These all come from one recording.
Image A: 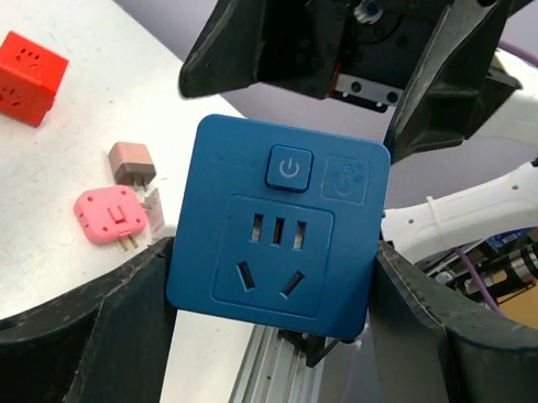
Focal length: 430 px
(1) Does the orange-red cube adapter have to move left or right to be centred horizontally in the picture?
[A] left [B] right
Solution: B
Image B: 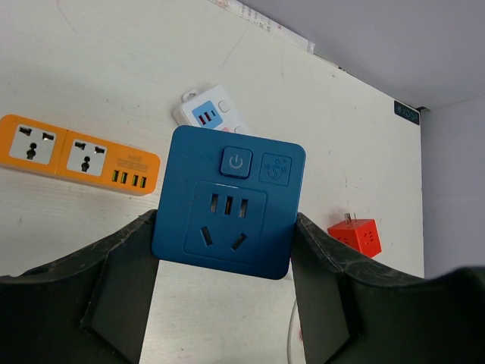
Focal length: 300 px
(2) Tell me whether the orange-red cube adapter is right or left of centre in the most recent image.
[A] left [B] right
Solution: B
